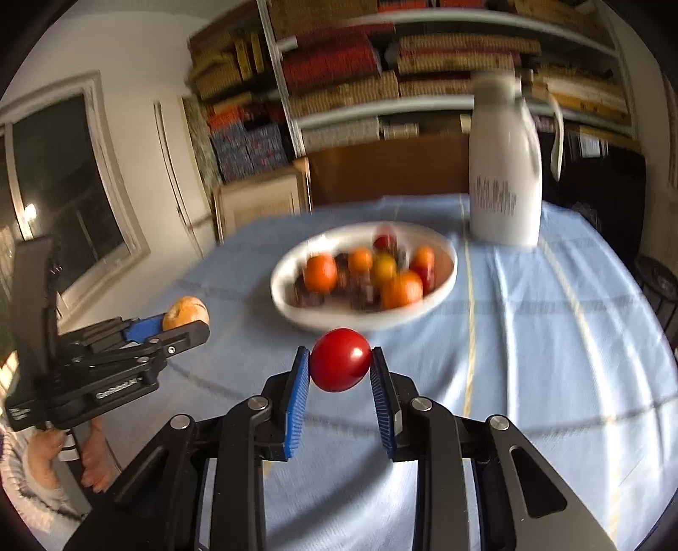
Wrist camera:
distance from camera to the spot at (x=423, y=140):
99.5 centimeters
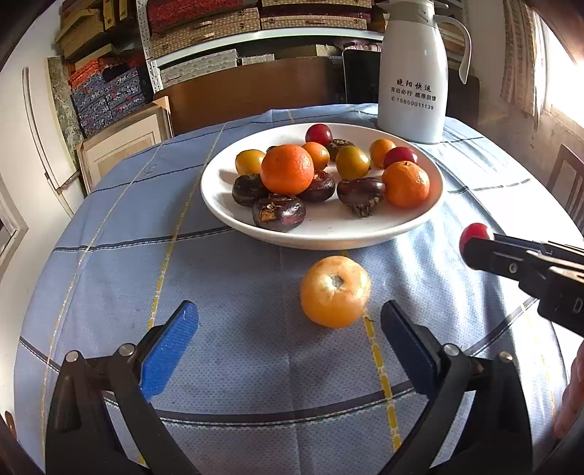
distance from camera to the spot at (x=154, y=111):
80.7 centimeters
